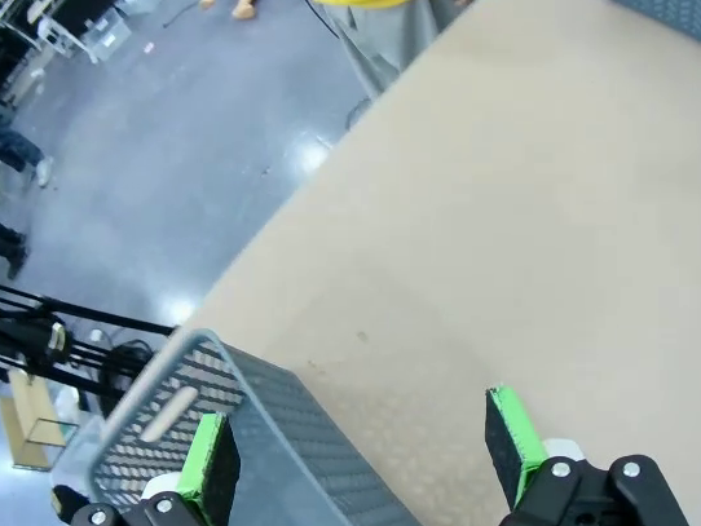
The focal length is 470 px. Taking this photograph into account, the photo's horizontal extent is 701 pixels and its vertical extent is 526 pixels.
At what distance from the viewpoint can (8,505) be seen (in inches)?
79.47

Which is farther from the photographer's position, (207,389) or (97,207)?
(97,207)

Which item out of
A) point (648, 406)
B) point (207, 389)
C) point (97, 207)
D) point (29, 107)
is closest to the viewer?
point (648, 406)

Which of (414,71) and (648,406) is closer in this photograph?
(648,406)

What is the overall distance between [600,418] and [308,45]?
6.827ft

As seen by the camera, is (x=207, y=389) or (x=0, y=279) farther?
(x=0, y=279)

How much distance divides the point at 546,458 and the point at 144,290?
2061mm

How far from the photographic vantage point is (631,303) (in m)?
0.345

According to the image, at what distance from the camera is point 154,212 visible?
6.790ft

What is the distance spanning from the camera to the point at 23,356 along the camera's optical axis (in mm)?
1059

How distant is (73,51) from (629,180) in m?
4.899

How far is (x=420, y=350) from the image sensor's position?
41.4 centimetres

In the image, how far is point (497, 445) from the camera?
119 mm

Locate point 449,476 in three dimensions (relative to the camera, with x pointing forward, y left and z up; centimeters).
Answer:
(36.2, -8.3, -18.1)

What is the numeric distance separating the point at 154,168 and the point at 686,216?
7.591ft

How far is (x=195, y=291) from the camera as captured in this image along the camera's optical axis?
5.822 ft

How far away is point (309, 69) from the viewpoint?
6.391 feet

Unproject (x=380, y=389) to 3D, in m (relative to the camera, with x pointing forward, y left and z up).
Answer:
(0.417, -0.027, -0.116)

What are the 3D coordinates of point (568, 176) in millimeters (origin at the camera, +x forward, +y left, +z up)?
(407, -207, 83)

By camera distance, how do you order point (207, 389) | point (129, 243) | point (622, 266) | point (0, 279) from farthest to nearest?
point (0, 279), point (129, 243), point (207, 389), point (622, 266)

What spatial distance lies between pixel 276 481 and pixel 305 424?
0.107 metres

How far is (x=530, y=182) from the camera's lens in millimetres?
421

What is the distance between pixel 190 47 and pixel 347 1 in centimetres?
213.9
